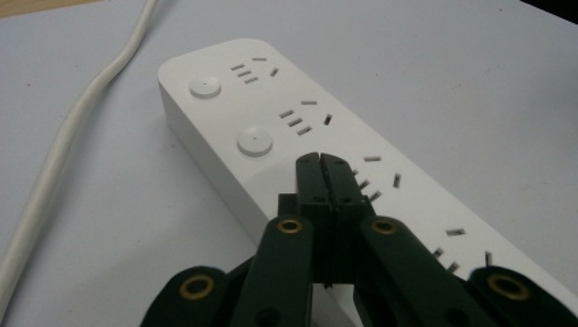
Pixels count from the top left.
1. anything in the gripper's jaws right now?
No, the jaws look closed with nothing visible between them.
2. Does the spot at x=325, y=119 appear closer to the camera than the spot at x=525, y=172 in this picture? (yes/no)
yes
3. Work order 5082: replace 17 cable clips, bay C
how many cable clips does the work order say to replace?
The work order says to replace 17 cable clips.
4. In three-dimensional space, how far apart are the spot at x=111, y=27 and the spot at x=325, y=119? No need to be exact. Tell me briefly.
The spot at x=111, y=27 and the spot at x=325, y=119 are 18cm apart.
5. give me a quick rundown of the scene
A white power strip with several outlets and round buttons sits on a pale surface, with a white cable running along its left. A dark gripper with brass-coloured rings at its joints reaches in from the bottom, its jaws closed in front of the strip.
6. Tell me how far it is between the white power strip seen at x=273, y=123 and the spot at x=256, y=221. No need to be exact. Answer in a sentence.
The spot at x=256, y=221 lies at a distance from the white power strip seen at x=273, y=123 of about 4cm.
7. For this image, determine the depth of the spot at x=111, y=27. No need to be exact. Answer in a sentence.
From the viewpoint of this photo, the spot at x=111, y=27 is 22cm away.
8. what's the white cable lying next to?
The white cable is lying to the left of a white power strip.
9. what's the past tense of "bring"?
The past tense of "bring" is "brought".
